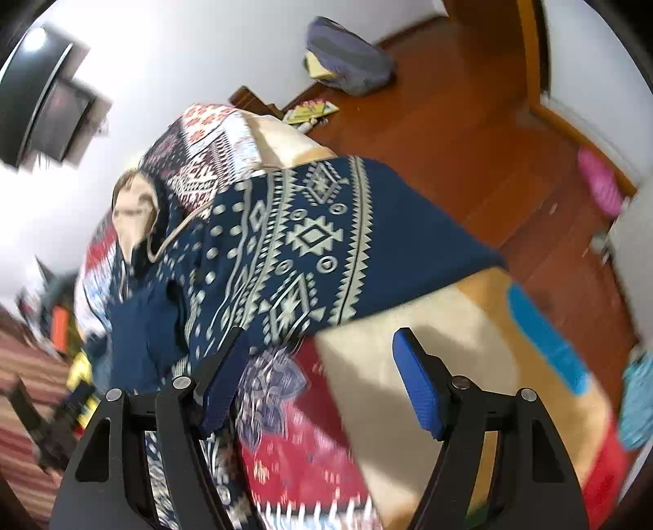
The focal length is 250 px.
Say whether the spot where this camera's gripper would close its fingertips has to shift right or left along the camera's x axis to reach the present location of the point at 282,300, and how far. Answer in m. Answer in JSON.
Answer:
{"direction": "left", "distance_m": 0.023}

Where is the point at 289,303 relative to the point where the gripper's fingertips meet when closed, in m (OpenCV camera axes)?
(-0.018, -0.017, 0.016)

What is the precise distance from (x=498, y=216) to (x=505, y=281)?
22.11 inches

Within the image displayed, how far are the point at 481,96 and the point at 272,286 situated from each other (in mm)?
1112

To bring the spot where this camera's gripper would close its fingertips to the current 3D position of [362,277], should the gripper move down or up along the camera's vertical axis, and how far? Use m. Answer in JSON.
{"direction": "up", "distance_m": 0.033}

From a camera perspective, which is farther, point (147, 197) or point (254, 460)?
point (147, 197)

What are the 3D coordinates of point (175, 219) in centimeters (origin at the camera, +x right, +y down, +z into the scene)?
(-21.6, -7.7, 33.2)

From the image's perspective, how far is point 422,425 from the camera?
70 mm

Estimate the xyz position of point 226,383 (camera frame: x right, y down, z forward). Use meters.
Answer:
(-0.034, 0.042, 0.082)

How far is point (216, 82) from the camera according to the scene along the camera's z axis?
905 millimetres

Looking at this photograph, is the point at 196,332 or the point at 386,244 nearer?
the point at 386,244

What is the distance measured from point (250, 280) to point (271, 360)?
5.9 centimetres

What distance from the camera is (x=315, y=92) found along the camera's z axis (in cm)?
114.2

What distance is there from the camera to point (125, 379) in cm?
23.6

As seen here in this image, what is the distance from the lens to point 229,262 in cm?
18.4

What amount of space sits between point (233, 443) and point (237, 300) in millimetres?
100

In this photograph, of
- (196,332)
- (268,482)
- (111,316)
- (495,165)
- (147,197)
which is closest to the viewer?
(268,482)

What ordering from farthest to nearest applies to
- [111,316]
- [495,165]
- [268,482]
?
[495,165]
[111,316]
[268,482]

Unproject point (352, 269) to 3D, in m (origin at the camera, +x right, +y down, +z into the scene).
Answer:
(0.020, 0.000, 0.145)

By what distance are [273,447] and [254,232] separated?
0.147 m

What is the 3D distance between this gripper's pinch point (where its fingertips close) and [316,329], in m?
0.006

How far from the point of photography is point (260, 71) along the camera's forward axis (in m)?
0.957

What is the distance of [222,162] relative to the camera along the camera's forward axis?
1.127ft

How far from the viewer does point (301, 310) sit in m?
0.140

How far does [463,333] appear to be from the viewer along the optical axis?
0.113 meters

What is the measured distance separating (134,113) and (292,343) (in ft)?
4.503

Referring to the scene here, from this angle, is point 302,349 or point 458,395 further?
point 302,349
